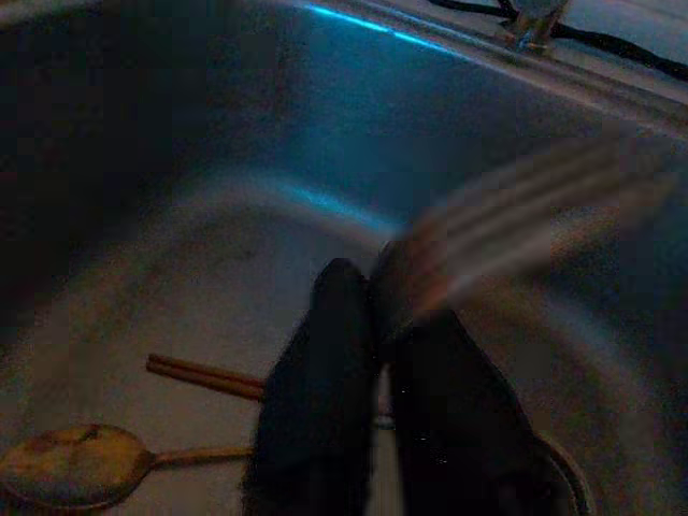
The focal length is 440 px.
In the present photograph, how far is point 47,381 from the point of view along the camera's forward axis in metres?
0.247

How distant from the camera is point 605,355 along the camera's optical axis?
32.6 cm

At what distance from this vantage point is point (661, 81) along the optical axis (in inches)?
12.27

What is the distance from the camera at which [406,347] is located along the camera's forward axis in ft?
0.224

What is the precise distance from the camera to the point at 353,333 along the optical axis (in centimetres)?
6.7

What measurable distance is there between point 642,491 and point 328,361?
316 mm

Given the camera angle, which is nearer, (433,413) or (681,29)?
(433,413)

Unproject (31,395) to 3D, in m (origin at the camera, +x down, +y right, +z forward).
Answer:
(0.084, -0.180, 0.241)

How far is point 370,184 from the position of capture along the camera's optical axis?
34.9 cm

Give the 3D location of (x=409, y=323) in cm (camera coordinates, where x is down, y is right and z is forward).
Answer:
(1.2, 1.1, 7.1)

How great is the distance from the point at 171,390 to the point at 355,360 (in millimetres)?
234

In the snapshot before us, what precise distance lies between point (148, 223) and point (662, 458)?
0.389m

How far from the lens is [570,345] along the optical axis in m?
0.336

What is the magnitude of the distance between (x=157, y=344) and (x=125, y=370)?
0.077 ft

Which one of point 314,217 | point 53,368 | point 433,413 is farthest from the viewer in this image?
point 314,217

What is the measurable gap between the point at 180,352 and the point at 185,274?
0.060m

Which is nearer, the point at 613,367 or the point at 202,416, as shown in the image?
the point at 202,416

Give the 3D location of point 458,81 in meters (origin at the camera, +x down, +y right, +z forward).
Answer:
(-0.115, 0.078, 0.292)

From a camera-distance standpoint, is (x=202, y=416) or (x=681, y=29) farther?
(x=681, y=29)

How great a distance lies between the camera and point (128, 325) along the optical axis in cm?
27.8

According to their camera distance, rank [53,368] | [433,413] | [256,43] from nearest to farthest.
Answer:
[433,413], [53,368], [256,43]

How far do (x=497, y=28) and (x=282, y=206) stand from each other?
8.40 inches

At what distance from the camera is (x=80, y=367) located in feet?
0.842
